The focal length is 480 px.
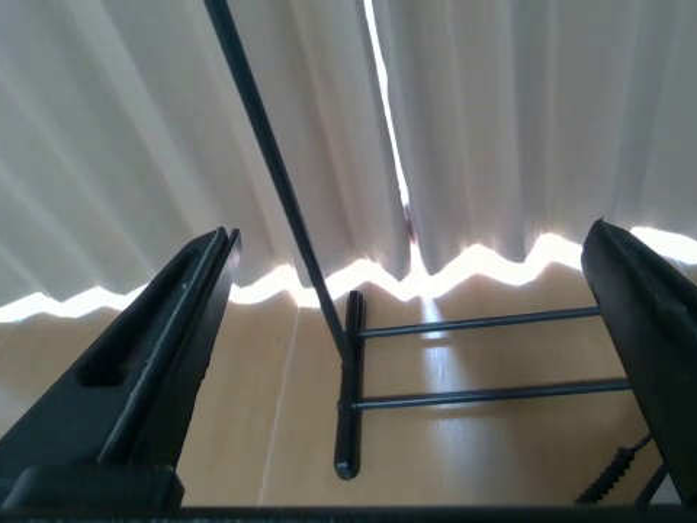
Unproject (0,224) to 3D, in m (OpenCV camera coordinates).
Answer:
(-0.819, -0.087, 1.169)

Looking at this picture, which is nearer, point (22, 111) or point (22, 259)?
point (22, 111)

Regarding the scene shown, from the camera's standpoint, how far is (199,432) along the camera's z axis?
99.8 cm

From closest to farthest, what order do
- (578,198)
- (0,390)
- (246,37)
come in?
1. (246,37)
2. (578,198)
3. (0,390)

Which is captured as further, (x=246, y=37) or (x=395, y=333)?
(x=395, y=333)

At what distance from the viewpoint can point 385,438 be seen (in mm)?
891

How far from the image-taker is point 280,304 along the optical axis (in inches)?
46.89

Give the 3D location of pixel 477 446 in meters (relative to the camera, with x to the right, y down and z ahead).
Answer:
(0.230, 0.331, 0.835)

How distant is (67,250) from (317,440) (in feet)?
2.581

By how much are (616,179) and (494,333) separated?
38.6cm

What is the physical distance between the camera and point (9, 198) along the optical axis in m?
1.102

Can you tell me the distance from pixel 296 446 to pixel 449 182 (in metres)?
0.604

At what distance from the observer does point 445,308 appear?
1055 millimetres

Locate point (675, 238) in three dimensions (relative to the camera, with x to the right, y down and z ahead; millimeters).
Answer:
(712, -49, 992)

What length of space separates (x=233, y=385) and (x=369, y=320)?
333mm

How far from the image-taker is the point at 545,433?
0.819 meters

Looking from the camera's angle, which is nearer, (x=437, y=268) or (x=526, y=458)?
(x=526, y=458)

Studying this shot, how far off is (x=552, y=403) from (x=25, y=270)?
1310 millimetres

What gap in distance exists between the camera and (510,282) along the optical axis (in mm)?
1063

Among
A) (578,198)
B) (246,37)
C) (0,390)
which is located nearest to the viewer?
(246,37)

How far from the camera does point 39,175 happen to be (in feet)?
3.424

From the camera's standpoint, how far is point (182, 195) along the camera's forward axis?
1071 mm

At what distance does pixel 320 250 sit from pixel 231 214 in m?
0.214
